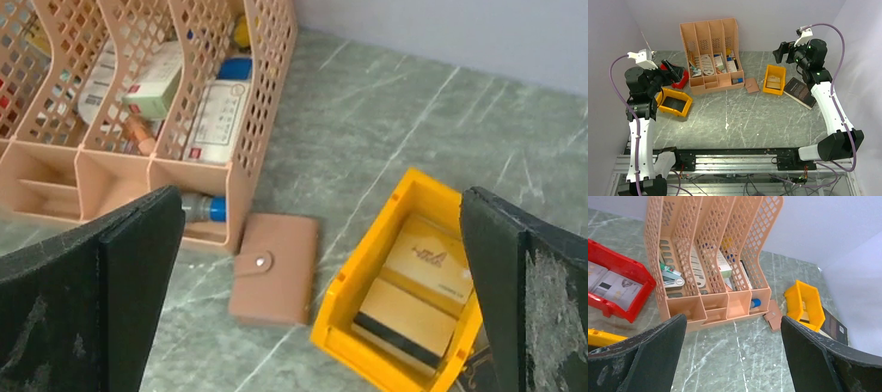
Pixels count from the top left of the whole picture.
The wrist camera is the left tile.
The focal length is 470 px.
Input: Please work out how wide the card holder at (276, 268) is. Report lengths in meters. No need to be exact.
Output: Roughly 0.08 m.
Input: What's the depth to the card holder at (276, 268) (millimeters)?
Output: Roughly 467 mm.
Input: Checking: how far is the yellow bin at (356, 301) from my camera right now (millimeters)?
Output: Roughly 439 mm.
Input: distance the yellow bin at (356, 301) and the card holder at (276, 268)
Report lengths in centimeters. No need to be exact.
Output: Roughly 9 cm.
